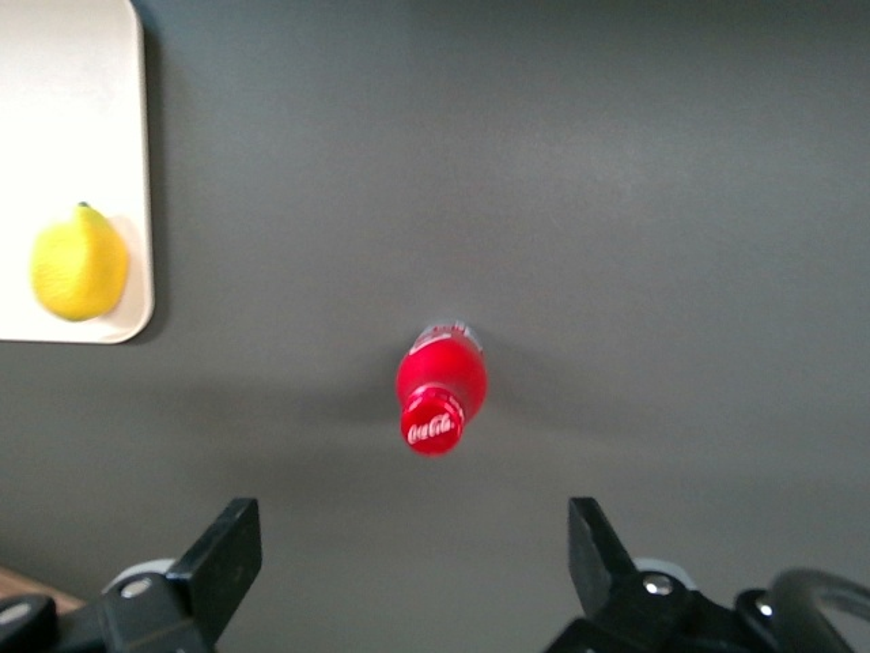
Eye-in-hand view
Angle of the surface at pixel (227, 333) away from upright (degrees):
90
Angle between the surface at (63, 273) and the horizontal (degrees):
8
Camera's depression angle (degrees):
82
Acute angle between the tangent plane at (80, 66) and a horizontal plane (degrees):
0
